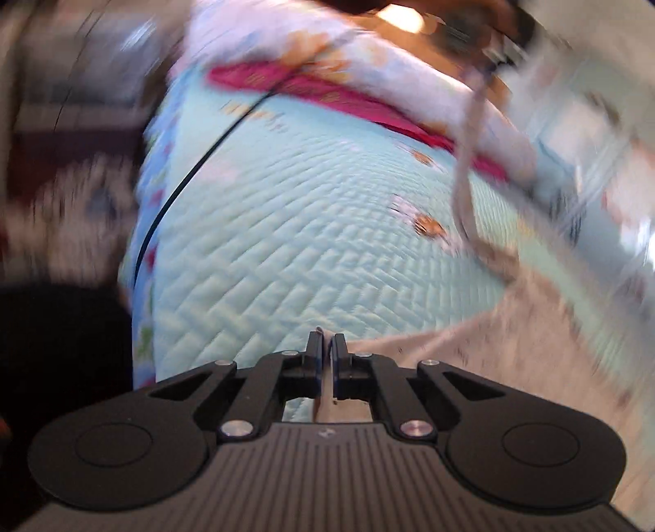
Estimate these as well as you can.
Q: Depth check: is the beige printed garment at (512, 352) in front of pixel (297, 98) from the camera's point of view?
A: yes
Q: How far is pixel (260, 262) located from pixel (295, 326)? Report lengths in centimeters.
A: Approximately 6.1 centimetres.
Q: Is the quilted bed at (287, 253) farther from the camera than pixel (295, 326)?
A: yes
